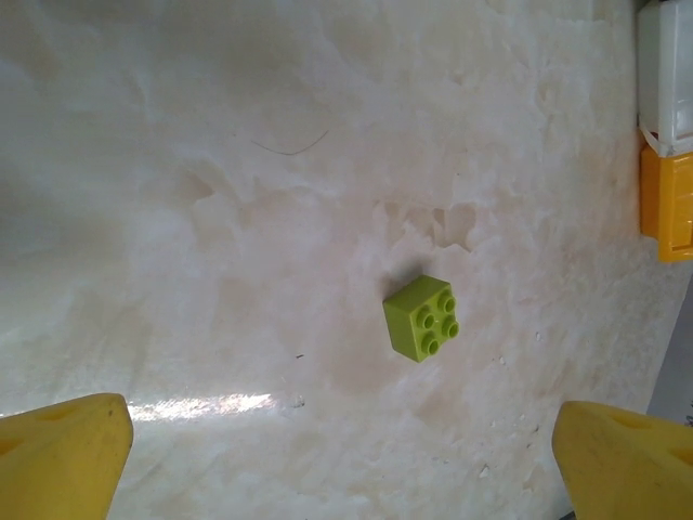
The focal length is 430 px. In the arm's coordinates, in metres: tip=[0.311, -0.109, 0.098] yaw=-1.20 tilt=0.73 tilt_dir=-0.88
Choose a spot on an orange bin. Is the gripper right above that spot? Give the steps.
Orange bin: pixel (665, 176)
Going straight down, the gripper lands at: (194, 312)
Offset right in the picture ≈ 0.398 m
Offset up in the picture ≈ 0.043 m
Picture right, in the arm's axes = (cos(yaw), sin(yaw)) = (cos(-1.20), sin(-1.20)) = (0.362, -0.932)
Picture up, in the arm's axes = (-sin(yaw), cos(yaw)) = (0.932, 0.362)
Move = offset right × picture right + offset up × picture up = 0.398 × (0.362, -0.932) + 0.043 × (0.932, 0.362) = (0.184, -0.355) m
New position = tip + move = (0.311, -0.109) + (0.184, -0.355) = (0.495, -0.464) m
Distance to move = √(0.184² + (-0.355)²) = 0.400 m
Lined up (within 0.02 m)? 0.400 ≥ 0.02, so no
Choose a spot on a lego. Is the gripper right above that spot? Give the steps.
Lego: pixel (419, 311)
Going straight down, the gripper lands at: (194, 312)
Offset right in the picture ≈ 0.102 m
Offset up in the picture ≈ -0.017 m
Picture right, in the arm's axes = (cos(yaw), sin(yaw)) = (cos(-1.20), sin(-1.20)) = (0.362, -0.932)
Picture up, in the arm's axes = (-sin(yaw), cos(yaw)) = (0.932, 0.362)
Move = offset right × picture right + offset up × picture up = 0.102 × (0.362, -0.932) + (-0.017) × (0.932, 0.362) = (0.021, -0.101) m
New position = tip + move = (0.311, -0.109) + (0.021, -0.101) = (0.332, -0.210) m
Distance to move = √(0.021² + (-0.101)²) = 0.103 m
Lined up (within 0.02 m)? 0.103 ≥ 0.02, so no
